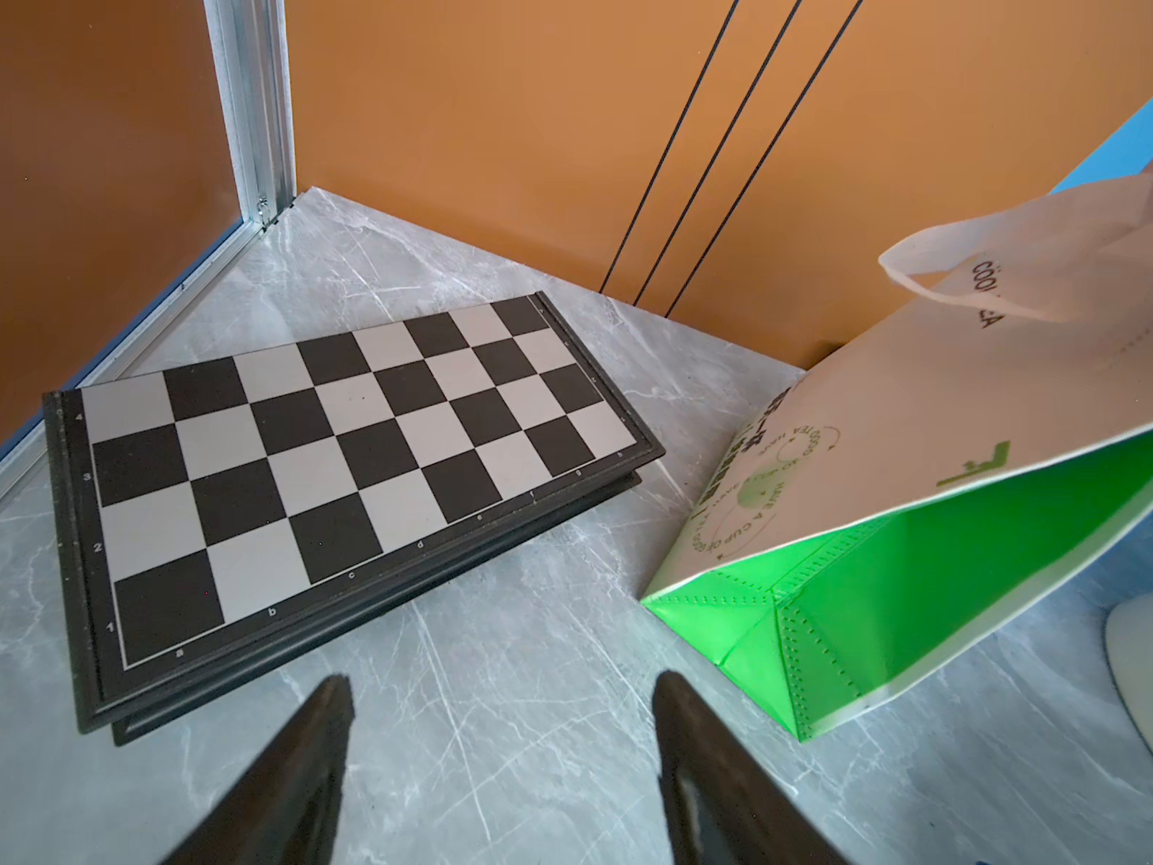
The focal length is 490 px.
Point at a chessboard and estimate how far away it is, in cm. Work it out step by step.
Position in the image: (339, 463)
Edges: (63, 580), (567, 326)
Apparent size = √((567 − 63)² + (580 − 326)²) = 564 px
Real size ≈ 31.4 cm
Distance from the camera = focal length × real size / apparent size = 490 × 31.4 / 564 = 27.3 cm
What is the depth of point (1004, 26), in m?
0.307
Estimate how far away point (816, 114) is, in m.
0.357
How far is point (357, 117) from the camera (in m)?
0.425
